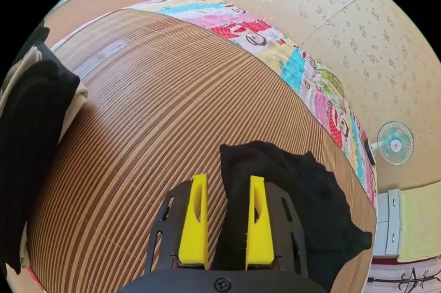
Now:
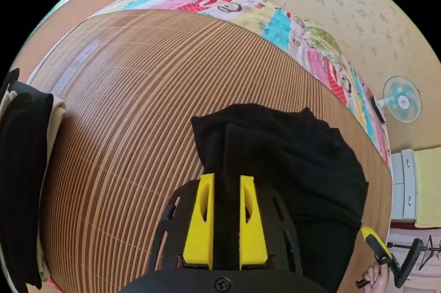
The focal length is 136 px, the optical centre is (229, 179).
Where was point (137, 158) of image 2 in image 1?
[159, 174]
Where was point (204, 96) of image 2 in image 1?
[227, 128]
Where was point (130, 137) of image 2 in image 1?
[154, 151]
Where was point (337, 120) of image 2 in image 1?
[332, 163]
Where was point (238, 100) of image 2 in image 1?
[256, 137]
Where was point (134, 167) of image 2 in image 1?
[154, 182]
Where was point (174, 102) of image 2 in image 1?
[200, 128]
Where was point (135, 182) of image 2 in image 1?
[153, 196]
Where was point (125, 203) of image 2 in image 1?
[139, 214]
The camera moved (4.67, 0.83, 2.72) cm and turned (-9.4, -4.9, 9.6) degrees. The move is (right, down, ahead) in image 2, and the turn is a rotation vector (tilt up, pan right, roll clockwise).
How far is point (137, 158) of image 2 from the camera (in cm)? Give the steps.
Same point in image 1: (159, 174)
Lens distortion: too large to triangulate
Estimated depth ≈ 18.9 cm
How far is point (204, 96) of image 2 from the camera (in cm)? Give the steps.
Same point in image 1: (227, 128)
Lens distortion: too large to triangulate
Estimated depth ≈ 23.9 cm
